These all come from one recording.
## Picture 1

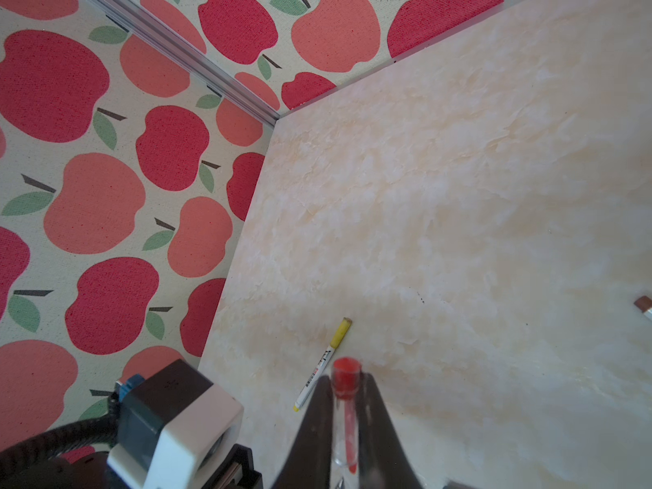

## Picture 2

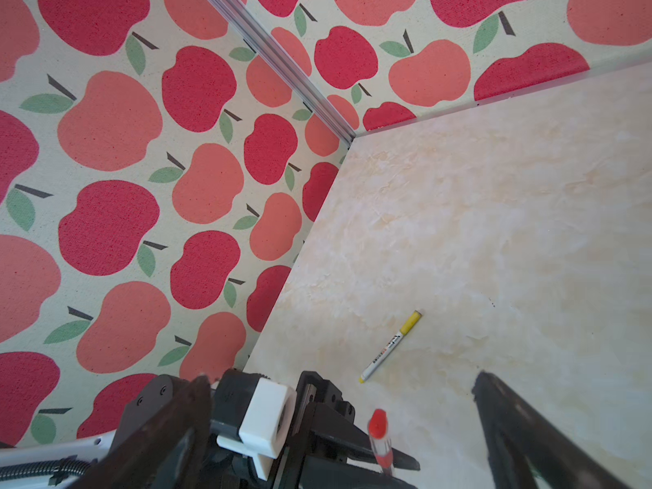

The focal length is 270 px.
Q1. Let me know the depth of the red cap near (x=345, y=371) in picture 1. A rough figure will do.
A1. Around 9 cm.

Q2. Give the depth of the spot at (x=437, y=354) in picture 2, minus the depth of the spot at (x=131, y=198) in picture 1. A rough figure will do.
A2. -22 cm.

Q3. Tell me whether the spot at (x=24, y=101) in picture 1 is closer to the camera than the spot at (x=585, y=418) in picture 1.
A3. No.

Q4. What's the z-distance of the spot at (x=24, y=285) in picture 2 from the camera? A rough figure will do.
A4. Around 53 cm.

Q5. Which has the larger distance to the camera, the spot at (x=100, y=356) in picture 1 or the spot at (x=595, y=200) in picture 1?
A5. The spot at (x=100, y=356) in picture 1.

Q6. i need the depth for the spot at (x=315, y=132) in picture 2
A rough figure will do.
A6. Around 83 cm.

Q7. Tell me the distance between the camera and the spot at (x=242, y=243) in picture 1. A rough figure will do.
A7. Around 68 cm.

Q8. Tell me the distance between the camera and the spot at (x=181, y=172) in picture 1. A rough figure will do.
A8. Around 66 cm.

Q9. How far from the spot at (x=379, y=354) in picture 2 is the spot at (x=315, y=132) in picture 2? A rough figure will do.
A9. Around 64 cm.

